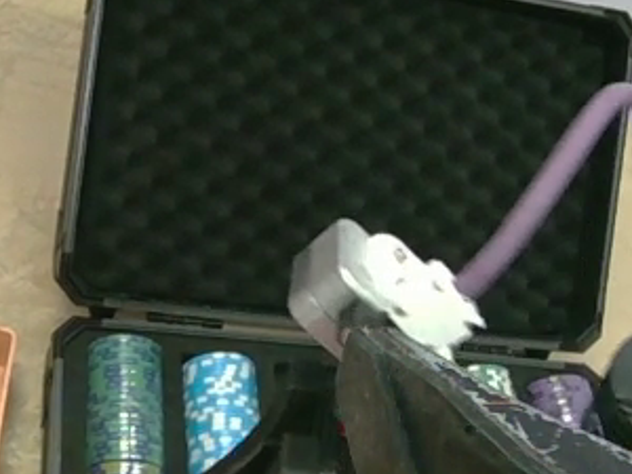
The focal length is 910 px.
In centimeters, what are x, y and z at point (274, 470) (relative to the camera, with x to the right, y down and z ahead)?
(-1.4, 7.4, 29.3)

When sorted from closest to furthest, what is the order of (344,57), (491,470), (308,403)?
(491,470) < (308,403) < (344,57)

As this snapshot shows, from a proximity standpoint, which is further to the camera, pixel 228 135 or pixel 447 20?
pixel 447 20

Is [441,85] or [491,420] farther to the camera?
[441,85]

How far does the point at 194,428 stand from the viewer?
1.496ft

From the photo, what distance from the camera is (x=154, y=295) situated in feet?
1.647

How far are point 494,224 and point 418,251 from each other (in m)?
0.052

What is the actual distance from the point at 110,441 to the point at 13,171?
9.00 inches

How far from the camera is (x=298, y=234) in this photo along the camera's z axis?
537mm

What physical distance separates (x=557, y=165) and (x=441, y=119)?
0.301 meters

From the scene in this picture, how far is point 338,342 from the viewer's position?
0.277 m

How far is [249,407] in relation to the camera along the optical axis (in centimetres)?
46.9

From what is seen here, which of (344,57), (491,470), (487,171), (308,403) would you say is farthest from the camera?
(487,171)

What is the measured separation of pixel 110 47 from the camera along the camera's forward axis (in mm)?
485

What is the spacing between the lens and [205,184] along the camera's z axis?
0.515 metres

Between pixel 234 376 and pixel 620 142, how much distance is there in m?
0.284

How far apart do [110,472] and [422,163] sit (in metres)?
0.265

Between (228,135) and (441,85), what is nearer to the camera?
(228,135)

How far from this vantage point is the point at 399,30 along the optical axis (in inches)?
21.57

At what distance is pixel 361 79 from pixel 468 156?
0.275ft

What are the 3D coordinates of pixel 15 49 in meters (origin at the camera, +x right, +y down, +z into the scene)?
(-0.222, -0.139, 0.640)

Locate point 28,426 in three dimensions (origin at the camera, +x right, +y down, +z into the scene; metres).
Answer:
(-0.157, 0.104, 0.479)

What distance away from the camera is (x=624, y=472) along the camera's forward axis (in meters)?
0.095
